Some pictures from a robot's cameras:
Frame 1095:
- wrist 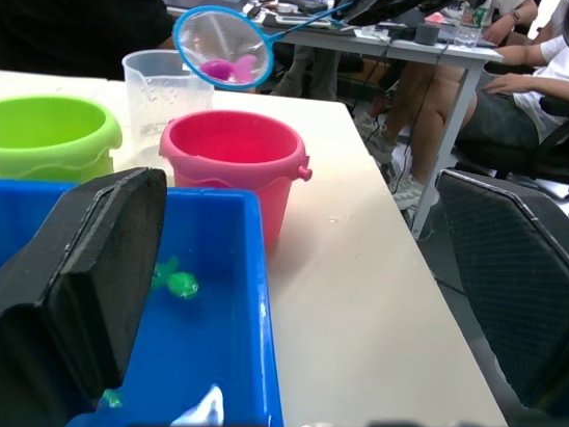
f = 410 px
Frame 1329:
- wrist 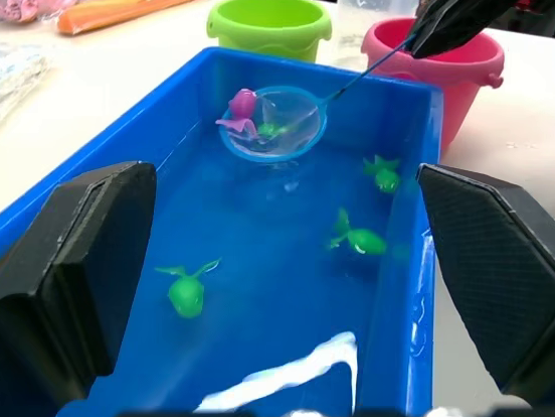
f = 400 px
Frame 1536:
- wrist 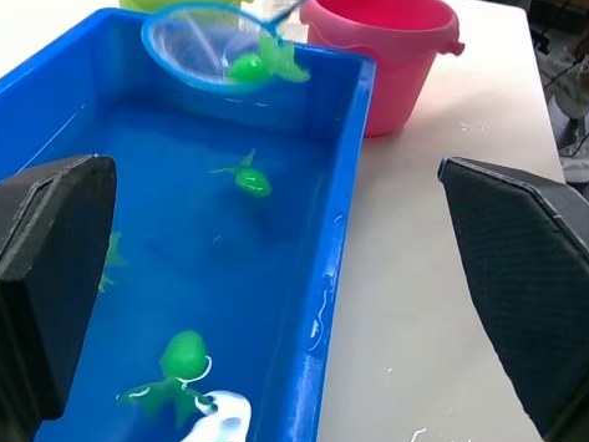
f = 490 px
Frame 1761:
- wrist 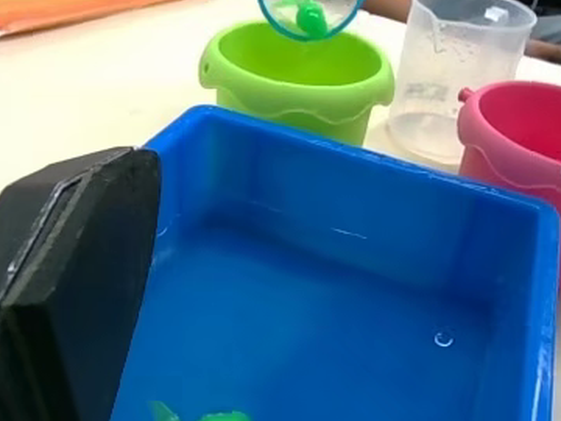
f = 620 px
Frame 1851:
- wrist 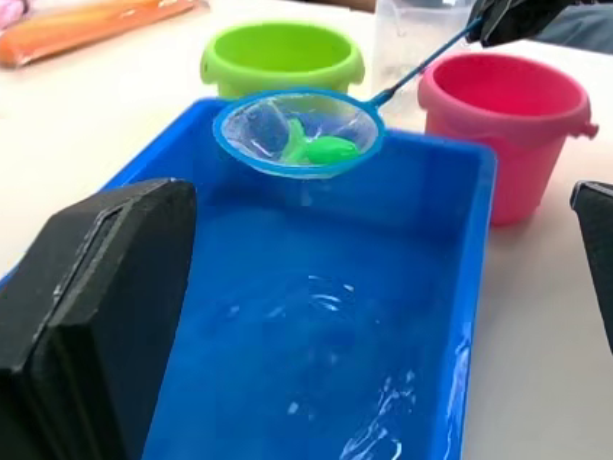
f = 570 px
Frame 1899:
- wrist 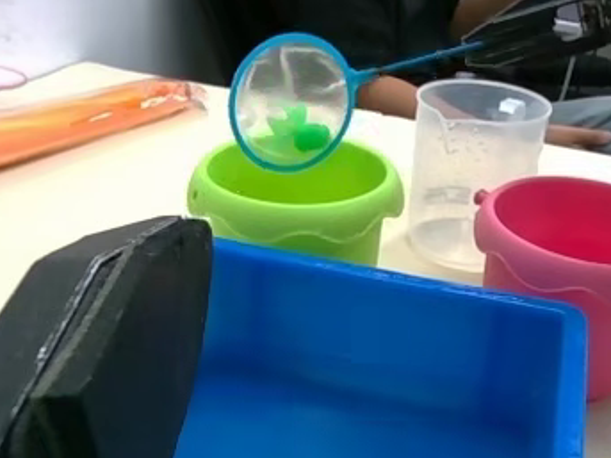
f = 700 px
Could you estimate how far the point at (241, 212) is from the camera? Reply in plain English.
It's about 14.0 in away.

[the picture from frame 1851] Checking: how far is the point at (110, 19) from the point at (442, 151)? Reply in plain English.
The distance is about 20.0 in.

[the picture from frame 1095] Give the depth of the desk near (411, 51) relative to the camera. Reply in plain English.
About 46.4 in.

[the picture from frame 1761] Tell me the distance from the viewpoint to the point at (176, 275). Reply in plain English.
12.8 in from the camera.

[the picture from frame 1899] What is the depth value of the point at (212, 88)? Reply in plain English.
33.4 in, roughly.

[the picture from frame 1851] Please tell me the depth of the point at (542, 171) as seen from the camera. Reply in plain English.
It's about 14.1 in away.

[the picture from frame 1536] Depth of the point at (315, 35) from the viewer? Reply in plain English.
Somewhere near 13.2 in.

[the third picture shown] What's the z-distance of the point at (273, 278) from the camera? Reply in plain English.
That's 10.2 in.

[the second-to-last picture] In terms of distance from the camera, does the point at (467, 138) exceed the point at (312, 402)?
yes

